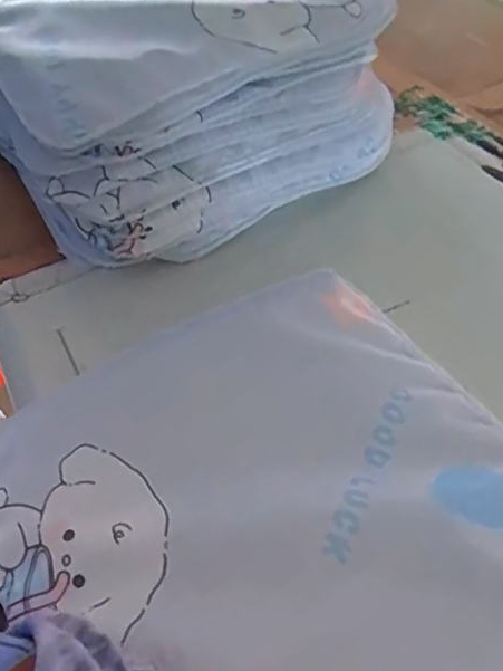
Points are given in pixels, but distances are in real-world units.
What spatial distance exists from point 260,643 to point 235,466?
113 mm

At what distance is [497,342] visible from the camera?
0.491 metres

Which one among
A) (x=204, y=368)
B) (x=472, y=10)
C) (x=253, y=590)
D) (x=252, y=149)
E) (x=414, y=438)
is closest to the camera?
(x=253, y=590)

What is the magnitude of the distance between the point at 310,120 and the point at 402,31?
556 millimetres

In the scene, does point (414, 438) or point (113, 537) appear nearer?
point (113, 537)

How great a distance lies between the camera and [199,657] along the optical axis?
349 mm

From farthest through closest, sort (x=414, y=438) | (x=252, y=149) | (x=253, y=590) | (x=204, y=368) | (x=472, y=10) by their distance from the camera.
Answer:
(x=472, y=10) > (x=252, y=149) > (x=204, y=368) > (x=414, y=438) > (x=253, y=590)

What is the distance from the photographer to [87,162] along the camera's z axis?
1.708 ft

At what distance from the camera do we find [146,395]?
0.464 metres

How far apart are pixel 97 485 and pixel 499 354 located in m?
0.307

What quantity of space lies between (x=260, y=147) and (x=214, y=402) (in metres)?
0.236

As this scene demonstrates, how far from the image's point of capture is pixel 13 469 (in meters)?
0.441

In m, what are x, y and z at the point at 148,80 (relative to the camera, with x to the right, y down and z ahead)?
(-0.079, -0.195, 0.486)

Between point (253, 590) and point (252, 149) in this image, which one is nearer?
point (253, 590)

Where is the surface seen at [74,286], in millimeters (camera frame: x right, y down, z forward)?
(-158, -44, 561)

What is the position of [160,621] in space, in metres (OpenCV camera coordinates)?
(-0.052, 0.162, 0.360)

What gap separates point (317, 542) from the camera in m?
0.381

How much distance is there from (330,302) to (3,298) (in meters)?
0.289

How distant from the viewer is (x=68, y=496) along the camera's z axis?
1.347 ft

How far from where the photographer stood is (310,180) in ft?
1.976

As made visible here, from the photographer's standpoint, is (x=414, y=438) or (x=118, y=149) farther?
(x=118, y=149)

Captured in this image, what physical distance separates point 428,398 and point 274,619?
18.5 cm

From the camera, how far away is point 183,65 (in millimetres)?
492
